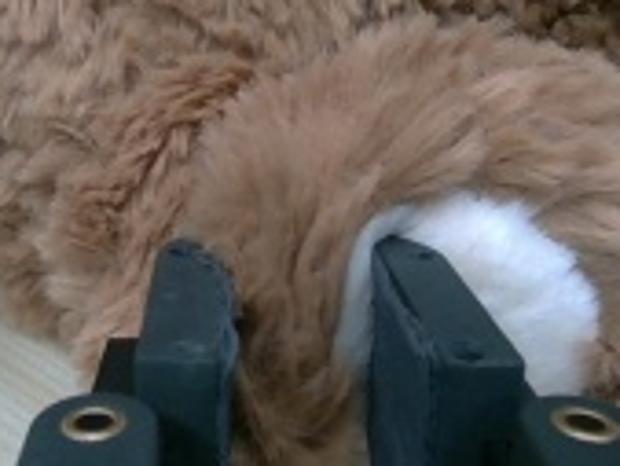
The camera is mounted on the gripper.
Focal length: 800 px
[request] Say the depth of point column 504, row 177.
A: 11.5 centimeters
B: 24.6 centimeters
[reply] A
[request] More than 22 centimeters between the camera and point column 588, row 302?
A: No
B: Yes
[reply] A
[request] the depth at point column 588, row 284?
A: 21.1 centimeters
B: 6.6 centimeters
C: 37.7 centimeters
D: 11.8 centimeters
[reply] D
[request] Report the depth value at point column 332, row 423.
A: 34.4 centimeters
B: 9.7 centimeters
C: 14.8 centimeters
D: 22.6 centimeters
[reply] B
